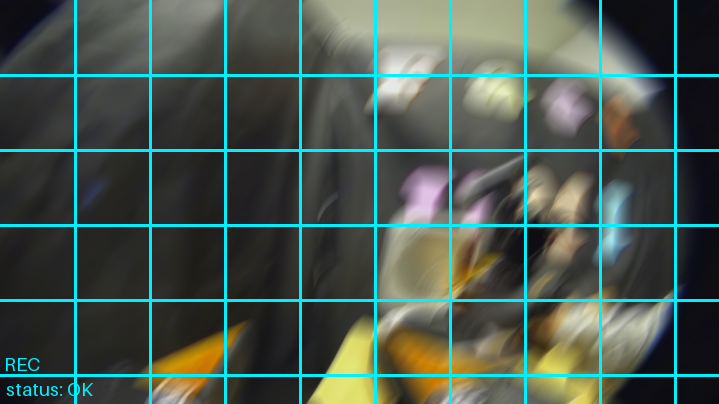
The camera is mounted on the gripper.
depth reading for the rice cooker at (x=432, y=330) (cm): 50
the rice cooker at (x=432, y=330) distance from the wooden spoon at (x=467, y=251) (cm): 36
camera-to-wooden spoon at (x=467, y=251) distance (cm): 27
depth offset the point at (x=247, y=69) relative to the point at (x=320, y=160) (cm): -43
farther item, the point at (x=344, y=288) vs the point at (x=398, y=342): point at (x=344, y=288)
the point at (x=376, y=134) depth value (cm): 96
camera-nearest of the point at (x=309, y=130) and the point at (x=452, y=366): point at (x=452, y=366)
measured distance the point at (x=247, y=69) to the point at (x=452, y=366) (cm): 55
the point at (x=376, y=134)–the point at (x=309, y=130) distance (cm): 29
